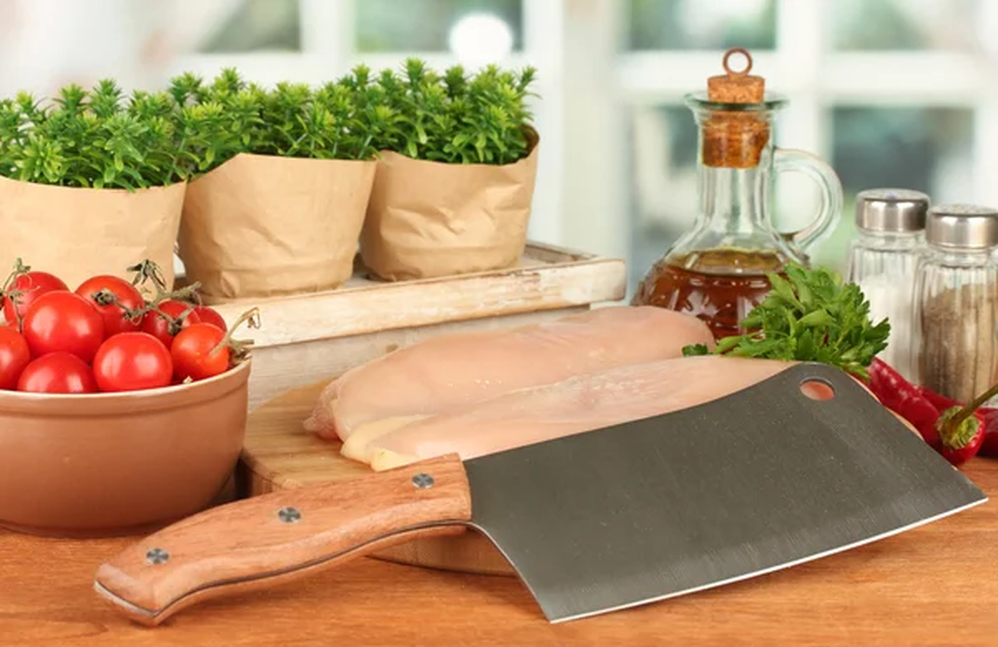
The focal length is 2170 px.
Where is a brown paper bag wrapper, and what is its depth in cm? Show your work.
Position in the image: (273, 225)
Endpoints: (180, 253), (370, 195)
Size in pixels = √((370 − 180)² + (253 − 195)²) = 199 px
Physical size ≈ 8.3 cm
Distance from the camera = focal length × physical size / size in pixels = 2170 × 8.3 / 199 = 90.5 cm
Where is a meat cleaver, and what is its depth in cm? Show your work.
Position in the image: (587, 504)
Endpoints: (95, 577), (947, 464)
Size in pixels = √((947 − 95)² + (577 − 464)²) = 859 px
Physical size ≈ 29.5 cm
Distance from the camera = focal length × physical size / size in pixels = 2170 × 29.5 / 859 = 74.5 cm
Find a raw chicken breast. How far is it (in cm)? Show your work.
Position in the image: (571, 406)
Endpoints: (355, 453), (790, 363)
Size in pixels = √((790 − 355)² + (453 − 363)²) = 444 px
Physical size ≈ 16.5 cm
Distance from the camera = focal length × physical size / size in pixels = 2170 × 16.5 / 444 = 80.6 cm
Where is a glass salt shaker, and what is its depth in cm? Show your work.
Position in the image: (889, 263)
Endpoints: (885, 188), (895, 370)
Size in pixels = √((895 − 885)² + (370 − 188)²) = 182 px
Physical size ≈ 7.7 cm
Distance from the camera = focal length × physical size / size in pixels = 2170 × 7.7 / 182 = 91.8 cm
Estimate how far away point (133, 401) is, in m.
0.747
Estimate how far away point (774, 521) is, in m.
0.751
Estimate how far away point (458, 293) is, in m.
0.953
